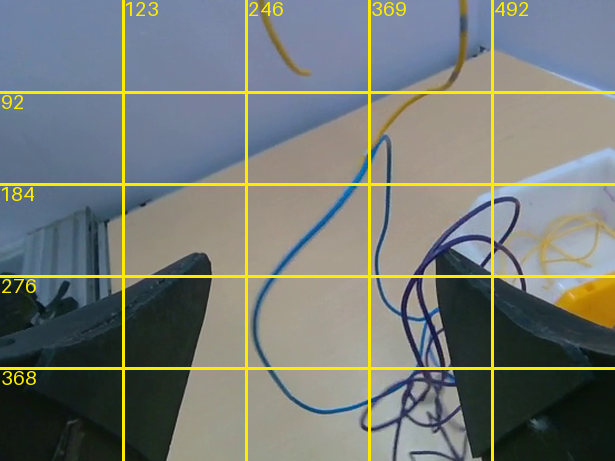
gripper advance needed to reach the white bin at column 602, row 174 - 210 millimetres
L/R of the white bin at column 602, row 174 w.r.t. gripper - Right
